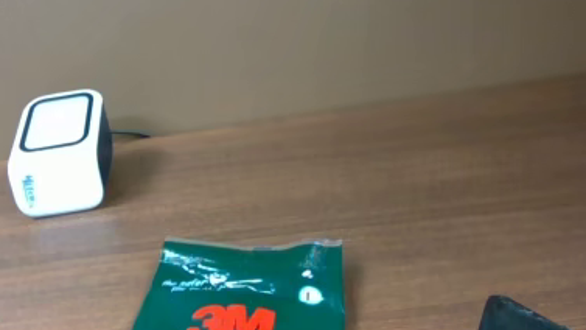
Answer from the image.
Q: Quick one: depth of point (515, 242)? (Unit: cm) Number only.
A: 39.8
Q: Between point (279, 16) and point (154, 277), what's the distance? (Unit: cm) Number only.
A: 34.1
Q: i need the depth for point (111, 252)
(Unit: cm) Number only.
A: 42.4
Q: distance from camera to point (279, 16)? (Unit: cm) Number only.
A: 57.6
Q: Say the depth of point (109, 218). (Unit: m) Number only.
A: 0.470
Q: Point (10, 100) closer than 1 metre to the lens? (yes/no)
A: yes
